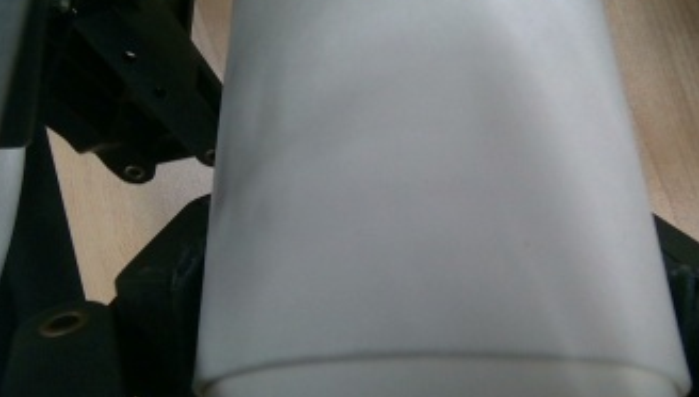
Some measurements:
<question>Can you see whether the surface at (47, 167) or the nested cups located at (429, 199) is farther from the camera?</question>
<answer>Of the surface at (47, 167) and the nested cups located at (429, 199), the more remote from the camera is the surface at (47, 167).</answer>
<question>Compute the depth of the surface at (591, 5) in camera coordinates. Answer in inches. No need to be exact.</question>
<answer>The surface at (591, 5) lies at roughly 3 inches from the camera.</answer>
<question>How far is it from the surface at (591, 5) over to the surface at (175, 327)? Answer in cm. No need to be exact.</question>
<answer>The real-world distance between the surface at (591, 5) and the surface at (175, 327) is approximately 8 centimeters.</answer>
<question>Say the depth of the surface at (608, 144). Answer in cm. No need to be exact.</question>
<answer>The camera sees the surface at (608, 144) at a depth of 6 centimeters.</answer>
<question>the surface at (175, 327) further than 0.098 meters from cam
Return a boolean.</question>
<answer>false</answer>
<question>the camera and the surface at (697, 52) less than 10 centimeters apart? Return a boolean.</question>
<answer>false</answer>
